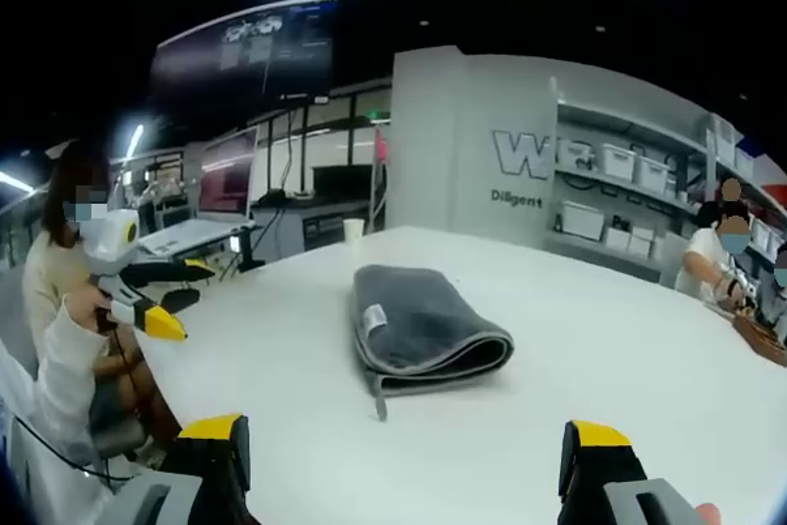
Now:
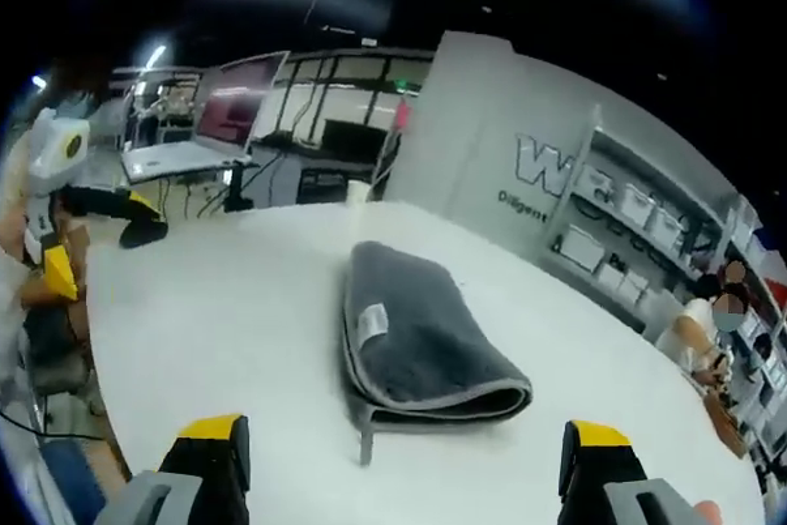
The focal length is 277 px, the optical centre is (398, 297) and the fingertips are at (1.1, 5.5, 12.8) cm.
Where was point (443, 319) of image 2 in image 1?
[431, 303]
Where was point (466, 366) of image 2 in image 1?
[452, 331]
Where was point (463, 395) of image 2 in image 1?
[451, 351]
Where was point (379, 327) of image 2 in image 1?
[378, 320]
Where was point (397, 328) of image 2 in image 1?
[394, 318]
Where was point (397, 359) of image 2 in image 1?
[396, 339]
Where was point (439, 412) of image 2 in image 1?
[437, 372]
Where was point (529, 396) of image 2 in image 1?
[510, 344]
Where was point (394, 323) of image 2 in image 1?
[391, 315]
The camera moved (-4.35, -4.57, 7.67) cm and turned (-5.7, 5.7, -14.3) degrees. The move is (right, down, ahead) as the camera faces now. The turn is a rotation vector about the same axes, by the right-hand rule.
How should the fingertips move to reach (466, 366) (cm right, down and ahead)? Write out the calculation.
In image 1: (452, 331)
Lens distortion: small
Corrected for the turn = (452, 331) rotated by (5.7, -5.7, 14.3) degrees = (417, 312)
Parallax in y = 312 - 366 = -54 px
Pixels from centre = 312 - 297 = 15 px
Depth = (focal length * move down - pixels from centre * move ahead) / parallax = (277 * (-4.57) - 15 * 7.67) / (-54) = (-1265.89 - 115.05) / (-54) = -1380.94 / (-54) = 25.6 cm
Right of the camera ~ 6.6 cm
Down from the camera ~ 6.7 cm
Offset = (right, down, depth) - fingertips = (6.6, 6.7, 25.6) - (1.1, 5.5, 12.8) = (5.5, 1.2, 12.8) cm
Between the fingers? no
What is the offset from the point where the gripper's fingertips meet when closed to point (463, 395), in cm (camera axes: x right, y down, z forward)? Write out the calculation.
In image 1: (451, 351)
Lens distortion: small
Corrected for the turn = (451, 351) rotated by (5.7, -5.7, 14.3) degrees = (411, 330)
Parallax in y = 330 - 395 = -65 px
Pixels from centre = 330 - 297 = 33 px
Depth = (focal length * move down - pixels from centre * move ahead) / parallax = (277 * (-4.57) - 33 * 7.67) / (-65) = (-1265.89 - 253.11) / (-65) = -1519 / (-65) = 23.4 cm
Right of the camera ~ 5.9 cm
Down from the camera ~ 8.8 cm
Offset = (right, down, depth) - fingertips = (5.9, 8.8, 23.4) - (1.1, 5.5, 12.8) = (4.8, 3.3, 10.6) cm
Between the fingers? no
